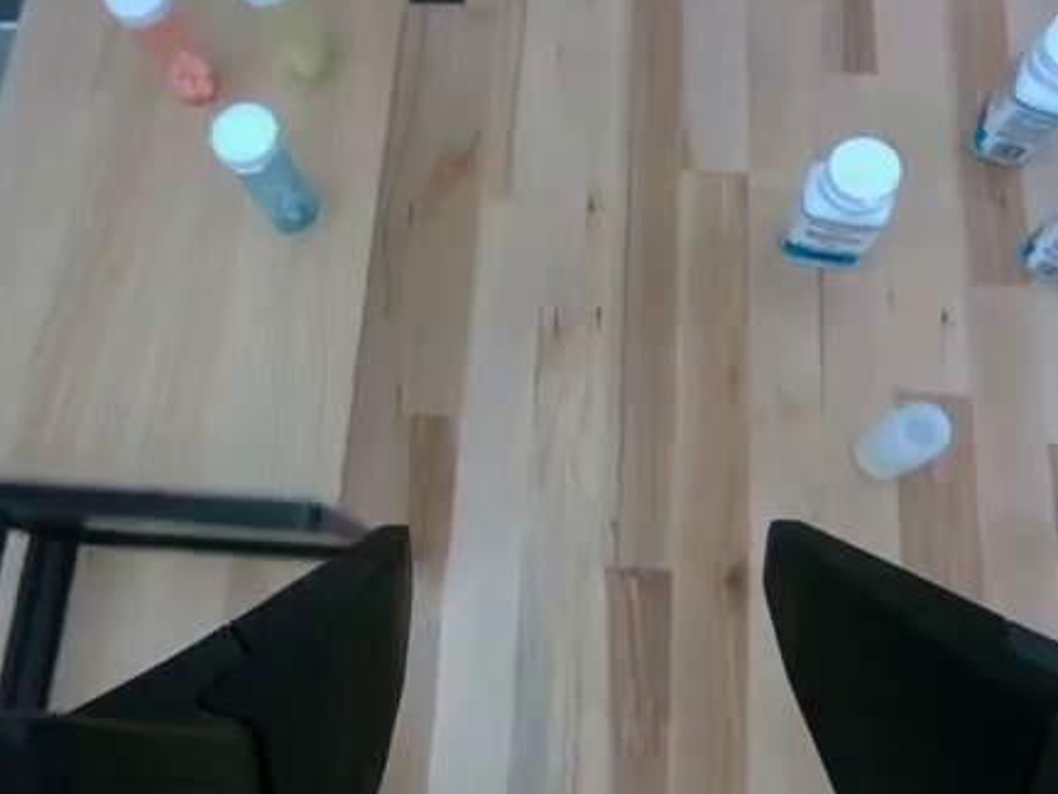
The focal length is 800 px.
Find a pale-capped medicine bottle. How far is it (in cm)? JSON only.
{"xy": [841, 216], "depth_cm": 44.6}
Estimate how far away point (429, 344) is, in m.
0.503
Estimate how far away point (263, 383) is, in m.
0.345
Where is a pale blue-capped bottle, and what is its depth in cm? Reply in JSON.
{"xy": [248, 148], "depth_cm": 30.4}
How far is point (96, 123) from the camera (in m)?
0.382
